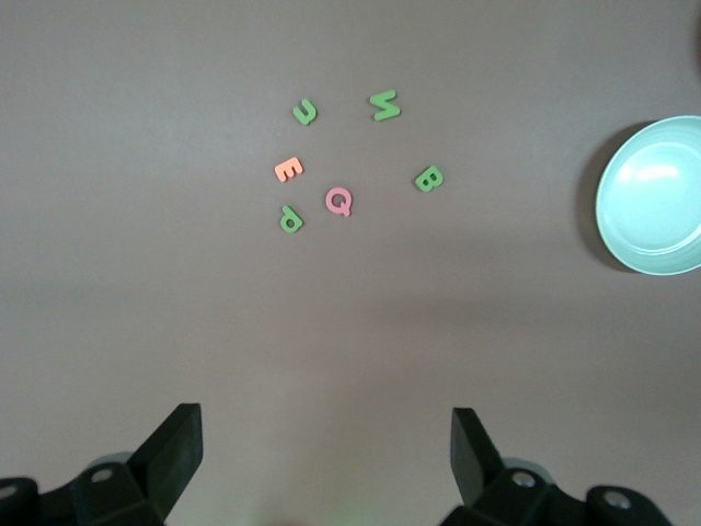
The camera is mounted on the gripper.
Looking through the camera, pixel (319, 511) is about 0.640 meters away.
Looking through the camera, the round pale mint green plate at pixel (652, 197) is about 0.550 meters away.
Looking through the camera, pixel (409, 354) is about 0.593 meters away.
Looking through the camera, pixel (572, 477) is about 0.636 meters away.
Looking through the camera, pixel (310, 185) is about 0.544 meters away.
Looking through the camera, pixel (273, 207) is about 0.548 meters away.
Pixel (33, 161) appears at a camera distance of 0.531 meters.
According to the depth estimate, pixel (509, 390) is 0.606 meters from the camera.
